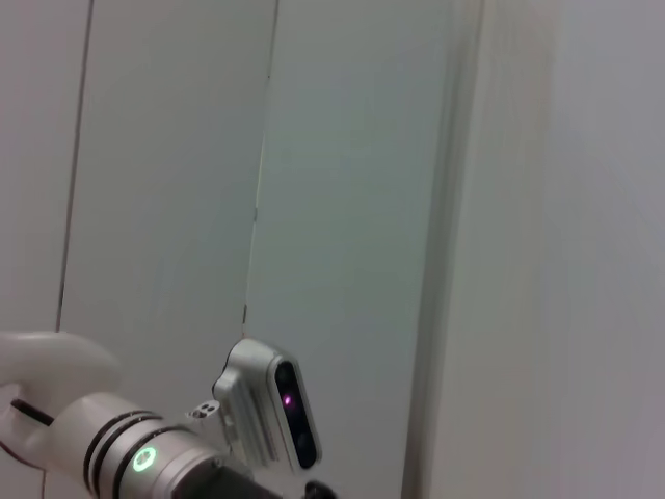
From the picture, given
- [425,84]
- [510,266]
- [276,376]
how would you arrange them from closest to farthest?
[276,376] → [510,266] → [425,84]

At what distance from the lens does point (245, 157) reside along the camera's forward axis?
1.39 meters

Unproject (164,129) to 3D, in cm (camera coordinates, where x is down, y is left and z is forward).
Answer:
(-26.8, 38.3, 138.3)

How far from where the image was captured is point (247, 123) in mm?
1383

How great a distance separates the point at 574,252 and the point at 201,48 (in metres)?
0.95

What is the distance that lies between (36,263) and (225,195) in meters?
0.44

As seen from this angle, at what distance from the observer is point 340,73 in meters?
1.33

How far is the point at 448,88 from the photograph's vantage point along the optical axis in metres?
1.31

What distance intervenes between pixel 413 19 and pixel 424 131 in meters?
0.23

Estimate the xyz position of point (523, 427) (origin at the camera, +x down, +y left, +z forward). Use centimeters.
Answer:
(23.1, -24.1, 83.4)

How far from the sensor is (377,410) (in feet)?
4.40

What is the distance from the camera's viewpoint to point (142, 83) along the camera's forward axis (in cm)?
137.5

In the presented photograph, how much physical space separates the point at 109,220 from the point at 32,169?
0.640ft

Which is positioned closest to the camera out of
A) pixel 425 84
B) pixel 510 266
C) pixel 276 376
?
pixel 276 376

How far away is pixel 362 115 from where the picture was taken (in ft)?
4.34

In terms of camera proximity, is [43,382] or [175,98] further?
[175,98]

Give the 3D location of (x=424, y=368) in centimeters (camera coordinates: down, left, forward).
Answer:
(24.5, -17.7, 132.1)

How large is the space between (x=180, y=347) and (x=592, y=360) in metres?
0.97

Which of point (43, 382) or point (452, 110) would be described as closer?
point (43, 382)

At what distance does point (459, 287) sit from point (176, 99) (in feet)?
2.41

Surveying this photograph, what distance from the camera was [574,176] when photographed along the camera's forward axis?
77.4 centimetres

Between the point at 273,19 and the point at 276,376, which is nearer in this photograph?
the point at 276,376

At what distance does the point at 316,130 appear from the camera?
1.34m
